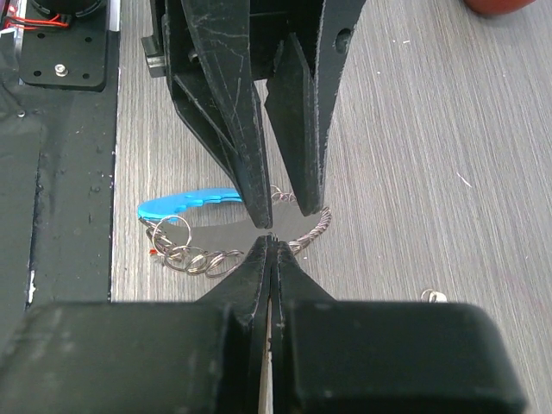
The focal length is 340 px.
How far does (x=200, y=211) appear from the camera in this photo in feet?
1.018

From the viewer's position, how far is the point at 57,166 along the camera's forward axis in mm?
293

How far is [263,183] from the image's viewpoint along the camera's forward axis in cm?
14.5

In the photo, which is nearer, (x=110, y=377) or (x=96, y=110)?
(x=110, y=377)

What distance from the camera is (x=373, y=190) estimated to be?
35.6 centimetres

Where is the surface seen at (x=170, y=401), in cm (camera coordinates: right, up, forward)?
(-0.9, -1.7, 2.9)

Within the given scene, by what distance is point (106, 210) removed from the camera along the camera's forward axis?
0.293m

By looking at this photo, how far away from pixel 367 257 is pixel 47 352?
327 millimetres

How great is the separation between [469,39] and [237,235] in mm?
404

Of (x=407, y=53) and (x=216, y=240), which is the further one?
(x=407, y=53)

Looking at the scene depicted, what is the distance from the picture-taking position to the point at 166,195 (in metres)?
0.308

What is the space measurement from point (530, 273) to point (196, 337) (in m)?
0.453

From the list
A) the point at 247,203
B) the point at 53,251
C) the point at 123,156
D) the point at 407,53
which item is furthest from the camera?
the point at 407,53

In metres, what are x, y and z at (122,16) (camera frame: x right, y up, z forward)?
(-0.158, 0.194, 0.342)

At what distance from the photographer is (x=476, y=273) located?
359 mm

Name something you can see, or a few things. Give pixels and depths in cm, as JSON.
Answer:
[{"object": "blue strap", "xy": [185, 203], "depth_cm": 30.0}]

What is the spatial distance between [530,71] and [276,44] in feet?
1.535

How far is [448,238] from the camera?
0.361 meters
